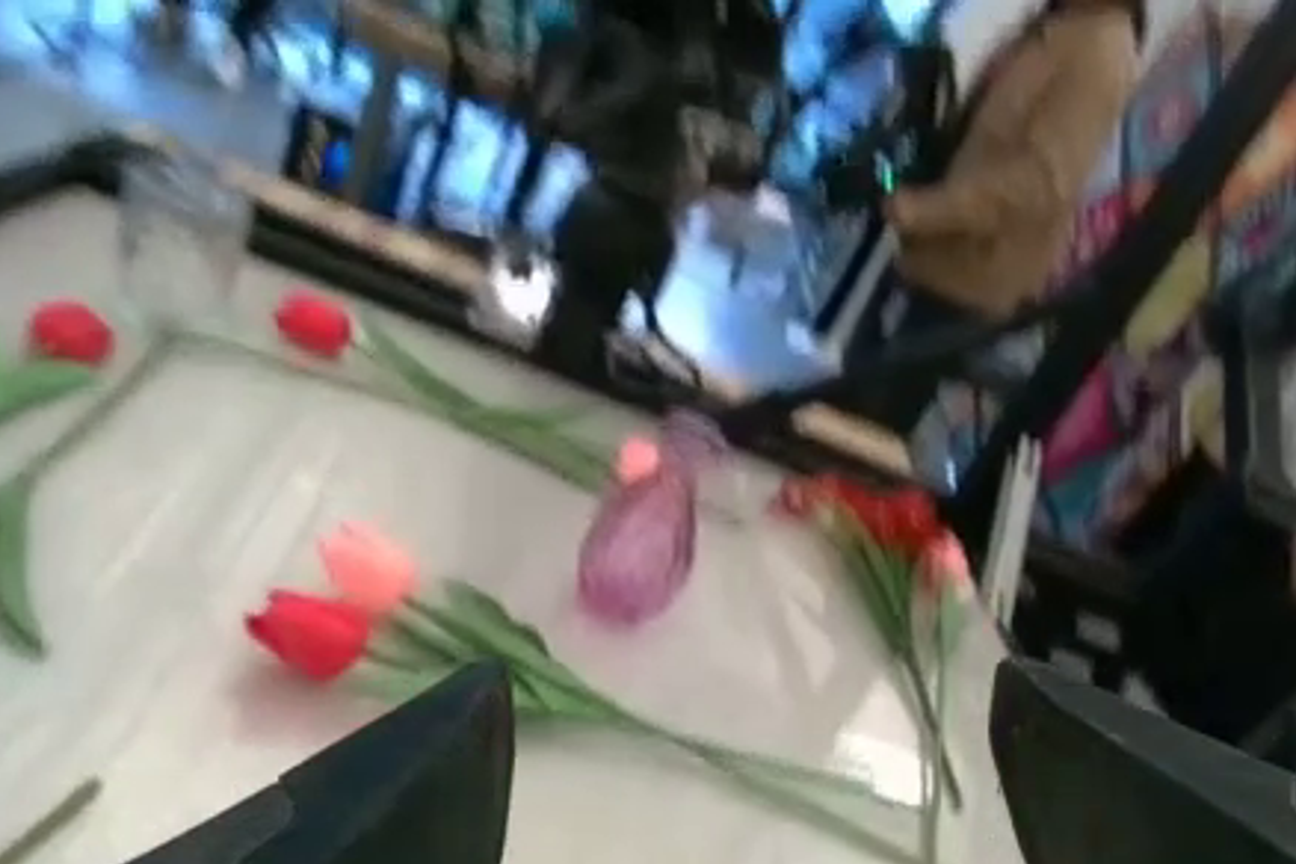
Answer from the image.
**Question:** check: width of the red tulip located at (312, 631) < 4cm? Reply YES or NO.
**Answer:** YES

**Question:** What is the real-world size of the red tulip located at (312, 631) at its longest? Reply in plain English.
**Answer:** Based on the photo, the length of the red tulip located at (312, 631) is estimated at 4.5cm.

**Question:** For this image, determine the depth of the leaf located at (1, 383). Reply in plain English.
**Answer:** From the lens, the leaf located at (1, 383) is about 43.6cm away.

